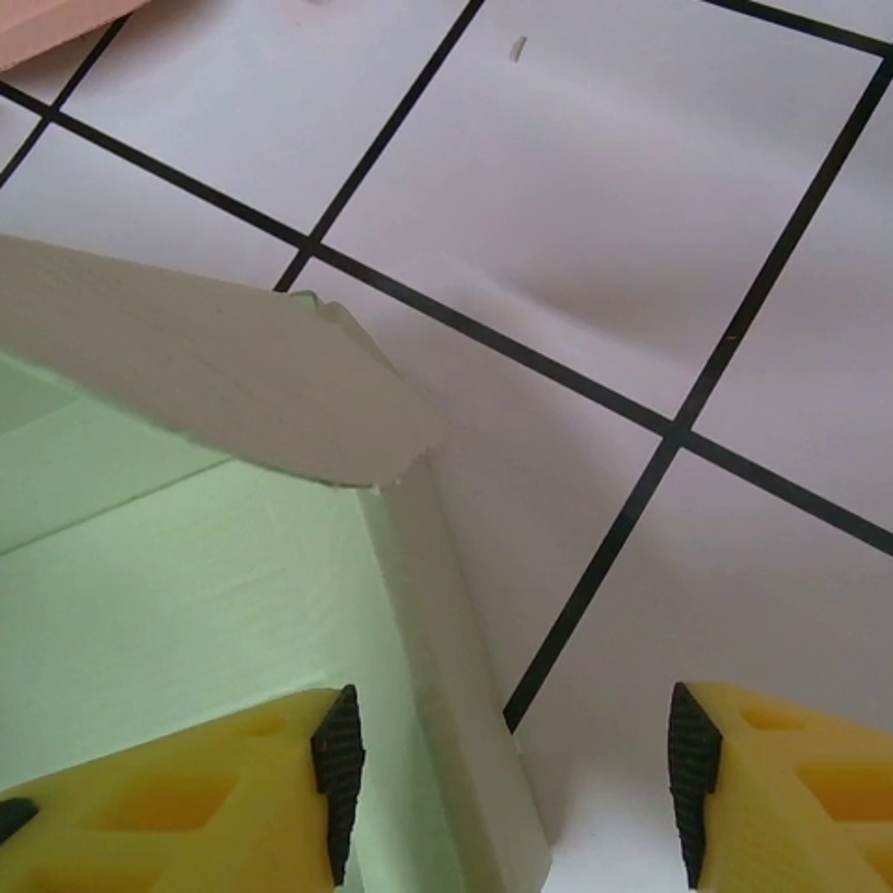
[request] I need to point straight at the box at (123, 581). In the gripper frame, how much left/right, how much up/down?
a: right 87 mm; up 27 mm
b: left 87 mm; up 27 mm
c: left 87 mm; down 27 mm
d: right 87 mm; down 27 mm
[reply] c
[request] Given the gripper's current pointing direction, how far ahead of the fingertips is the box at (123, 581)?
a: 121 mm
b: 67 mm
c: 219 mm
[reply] b
